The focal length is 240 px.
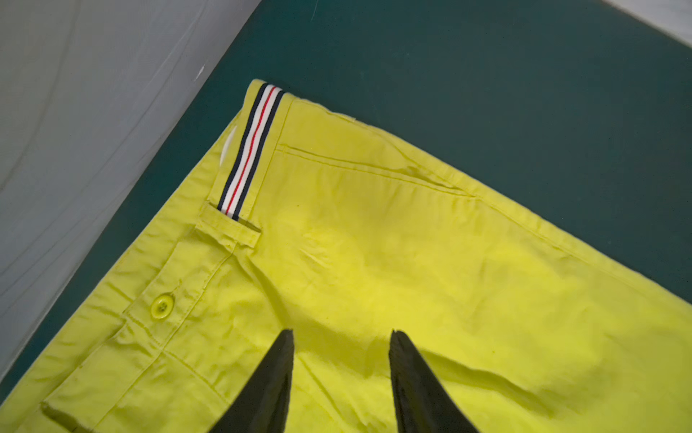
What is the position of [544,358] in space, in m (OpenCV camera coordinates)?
(0.153, 0.105, 0.183)

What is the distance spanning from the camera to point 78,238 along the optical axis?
23.4 centimetres

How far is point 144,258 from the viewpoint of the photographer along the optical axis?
196mm

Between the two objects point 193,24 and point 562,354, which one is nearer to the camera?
point 562,354

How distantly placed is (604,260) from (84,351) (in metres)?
0.412

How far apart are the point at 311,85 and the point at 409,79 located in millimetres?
92

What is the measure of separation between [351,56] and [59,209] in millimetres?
290

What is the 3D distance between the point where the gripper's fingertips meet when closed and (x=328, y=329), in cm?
9.7

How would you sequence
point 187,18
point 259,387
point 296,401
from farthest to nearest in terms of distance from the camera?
point 187,18 → point 296,401 → point 259,387

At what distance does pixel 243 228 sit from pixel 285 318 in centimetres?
7.5

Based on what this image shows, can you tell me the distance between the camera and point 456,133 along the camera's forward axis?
0.217 meters

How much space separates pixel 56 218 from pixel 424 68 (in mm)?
354

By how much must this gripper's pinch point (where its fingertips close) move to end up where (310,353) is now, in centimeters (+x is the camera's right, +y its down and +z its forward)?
(-2.4, 5.0, 8.6)

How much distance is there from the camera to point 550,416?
17.5 centimetres

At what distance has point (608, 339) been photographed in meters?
0.185

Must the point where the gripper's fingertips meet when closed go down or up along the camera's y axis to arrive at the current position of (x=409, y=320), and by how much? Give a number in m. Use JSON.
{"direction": "down", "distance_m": 0.029}

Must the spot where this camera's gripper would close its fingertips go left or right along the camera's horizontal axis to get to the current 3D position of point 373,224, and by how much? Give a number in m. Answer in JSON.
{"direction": "right", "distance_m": 0.026}

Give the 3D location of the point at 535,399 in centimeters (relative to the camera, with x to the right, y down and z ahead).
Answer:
(14.0, 12.9, 17.6)

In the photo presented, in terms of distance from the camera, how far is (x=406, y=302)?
18.9 cm

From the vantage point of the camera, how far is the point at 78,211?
0.224 metres

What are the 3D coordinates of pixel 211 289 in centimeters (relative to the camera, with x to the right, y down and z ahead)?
(-10.3, 5.8, 19.1)

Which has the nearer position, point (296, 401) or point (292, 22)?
point (296, 401)

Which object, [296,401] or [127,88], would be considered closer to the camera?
[296,401]

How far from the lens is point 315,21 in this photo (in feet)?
0.781

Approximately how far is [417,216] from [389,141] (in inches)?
2.59

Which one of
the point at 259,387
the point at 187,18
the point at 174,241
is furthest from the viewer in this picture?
the point at 187,18

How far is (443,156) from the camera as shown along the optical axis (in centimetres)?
21.3
